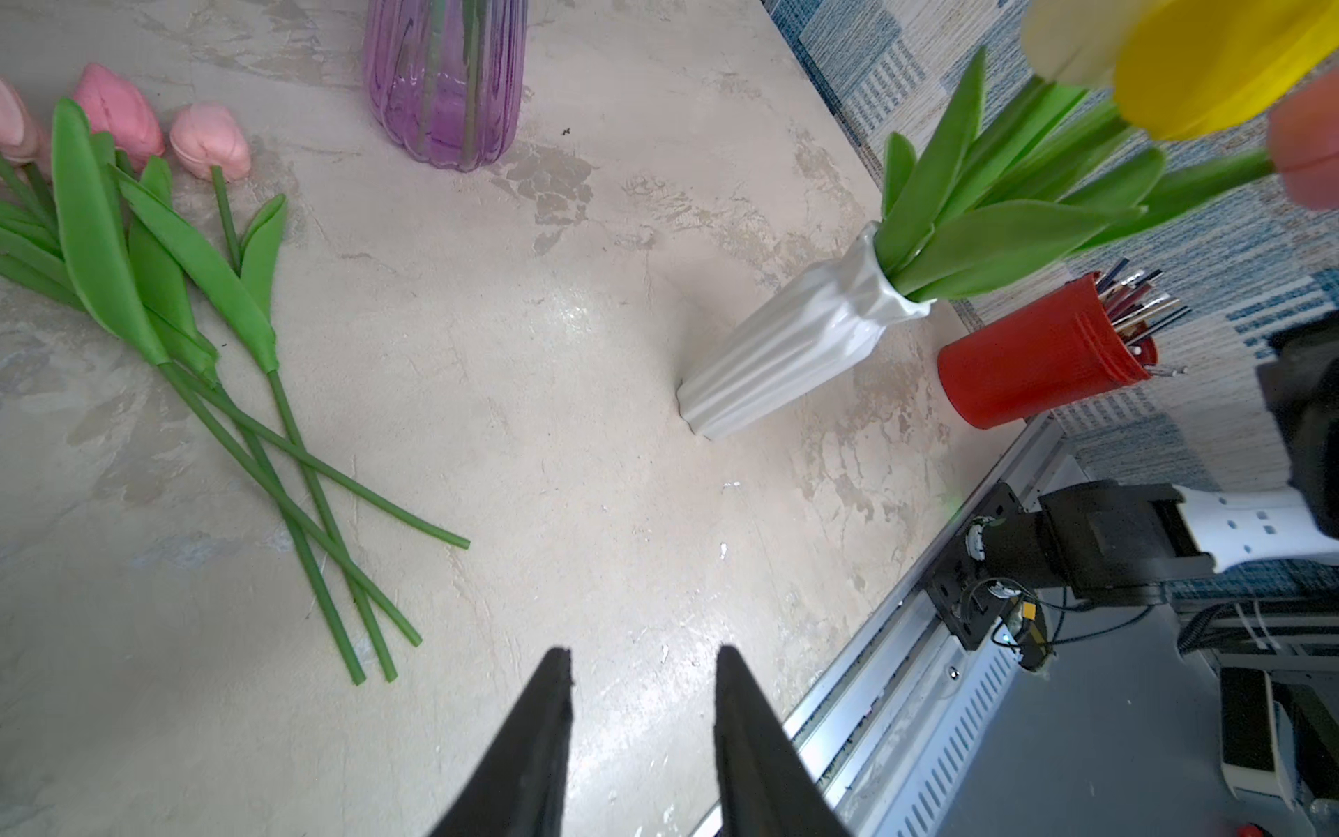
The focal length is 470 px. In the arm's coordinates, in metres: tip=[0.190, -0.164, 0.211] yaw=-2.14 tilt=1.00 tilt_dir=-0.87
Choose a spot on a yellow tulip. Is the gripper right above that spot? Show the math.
Yellow tulip: pixel (1197, 88)
Where the gripper would land: (495, 660)
Error right in the image ≈ 0.107 m
Error up in the image ≈ 0.118 m
Image right, in the arm's axes = (cos(yaw), sin(yaw)) = (cos(-2.14), sin(-2.14)) = (-0.539, -0.842)
Image up, in the arm's axes = (-sin(yaw), cos(yaw)) = (0.842, -0.539)
Move = error right × image right + error up × image up = 0.107 × (-0.539, -0.842) + 0.118 × (0.842, -0.539) = (0.042, -0.154) m
New position = tip + move = (0.190, -0.164) + (0.042, -0.154) = (0.232, -0.318) m
Length of the move = √(0.042² + (-0.154)²) = 0.160 m
Lined up (within 0.02 m)? 0.160 ≥ 0.02, so no
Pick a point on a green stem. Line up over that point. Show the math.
Green stem: pixel (234, 413)
Where the gripper would land: (495, 660)
Error right in the image ≈ -0.146 m
Error up in the image ≈ 0.106 m
Image right, in the arm's axes = (cos(yaw), sin(yaw)) = (cos(-2.14), sin(-2.14)) = (-0.539, -0.842)
Image up, in the arm's axes = (-sin(yaw), cos(yaw)) = (0.842, -0.539)
Move = error right × image right + error up × image up = -0.146 × (-0.539, -0.842) + 0.106 × (0.842, -0.539) = (0.168, 0.066) m
New position = tip + move = (0.190, -0.164) + (0.168, 0.066) = (0.358, -0.098) m
Length of the move = √(0.168² + 0.066²) = 0.180 m
Lined up already (within 0.02 m)? 0.180 ≥ 0.02, so no
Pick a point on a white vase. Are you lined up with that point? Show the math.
White vase: pixel (816, 329)
Where the gripper would land: (495, 660)
Error right in the image ≈ 0.127 m
Error up in the image ≈ 0.151 m
Image right, in the arm's axes = (cos(yaw), sin(yaw)) = (cos(-2.14), sin(-2.14)) = (-0.539, -0.842)
Image up, in the arm's axes = (-sin(yaw), cos(yaw)) = (0.842, -0.539)
Move = error right × image right + error up × image up = 0.127 × (-0.539, -0.842) + 0.151 × (0.842, -0.539) = (0.059, -0.188) m
New position = tip + move = (0.190, -0.164) + (0.059, -0.188) = (0.249, -0.352) m
Length of the move = √(0.059² + (-0.188)²) = 0.197 m
Lined up (within 0.02 m)? 0.197 ≥ 0.02, so no
